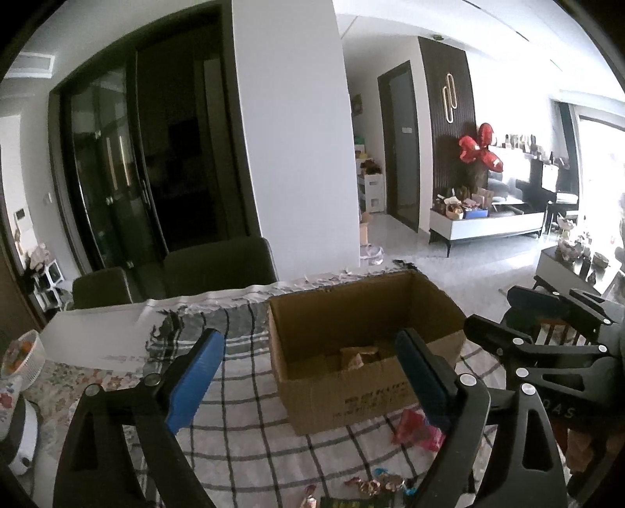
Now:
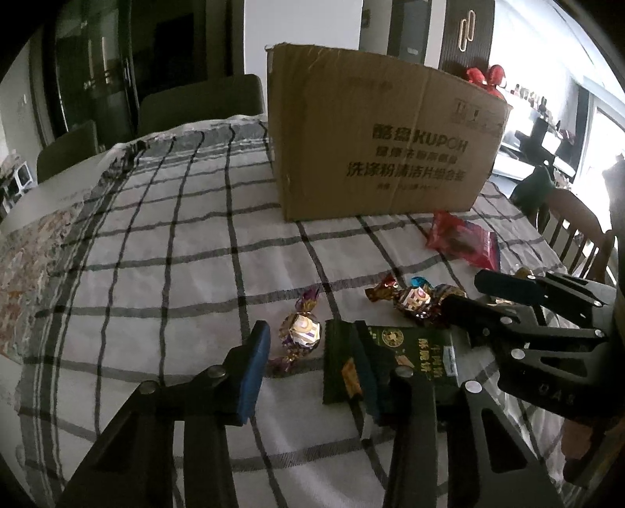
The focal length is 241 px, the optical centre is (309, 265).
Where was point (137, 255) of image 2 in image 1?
[205, 450]
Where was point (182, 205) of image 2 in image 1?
[227, 412]
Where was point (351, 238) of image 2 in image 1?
[340, 445]
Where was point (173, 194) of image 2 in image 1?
[218, 399]
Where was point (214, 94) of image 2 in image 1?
[230, 259]
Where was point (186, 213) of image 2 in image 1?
[232, 421]
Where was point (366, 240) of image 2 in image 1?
[350, 445]
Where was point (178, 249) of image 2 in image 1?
[233, 450]
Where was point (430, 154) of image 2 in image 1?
[392, 392]
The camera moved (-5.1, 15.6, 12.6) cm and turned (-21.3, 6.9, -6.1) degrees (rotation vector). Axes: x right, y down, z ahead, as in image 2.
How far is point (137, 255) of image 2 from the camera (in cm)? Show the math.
Match in image 1: (205, 450)
Lens distortion: too large to triangulate
Depth: about 18.2 cm
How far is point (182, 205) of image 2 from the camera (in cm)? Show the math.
Match in image 1: (227, 412)
Lens distortion: too large to triangulate
Depth: about 23.1 cm
